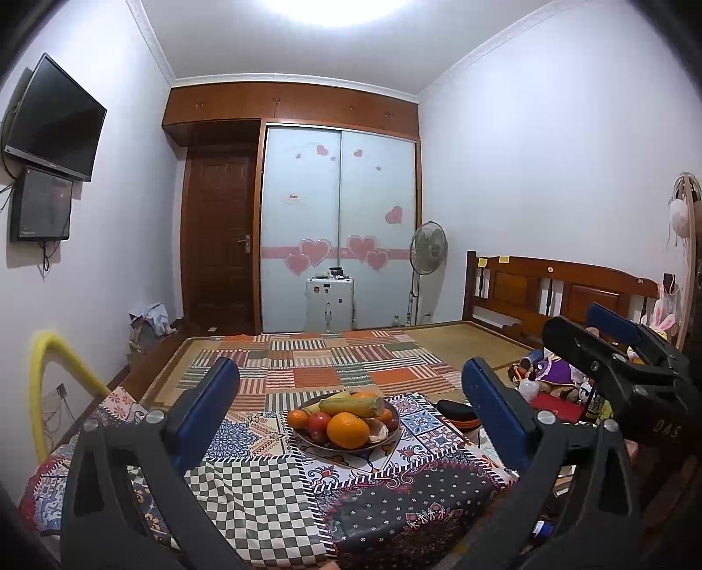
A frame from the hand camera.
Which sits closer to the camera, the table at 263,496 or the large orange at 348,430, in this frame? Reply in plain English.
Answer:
Closer: the table
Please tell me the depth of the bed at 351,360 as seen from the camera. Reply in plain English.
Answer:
Maybe 1.22 metres.
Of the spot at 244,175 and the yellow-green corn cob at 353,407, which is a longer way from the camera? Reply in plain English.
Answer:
The spot at 244,175.
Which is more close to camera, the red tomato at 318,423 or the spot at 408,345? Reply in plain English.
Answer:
The red tomato at 318,423 is nearer the lens.
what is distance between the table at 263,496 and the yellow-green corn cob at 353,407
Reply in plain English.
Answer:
0.21 metres or so.
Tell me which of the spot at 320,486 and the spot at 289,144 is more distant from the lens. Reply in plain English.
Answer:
The spot at 289,144, it's more distant.
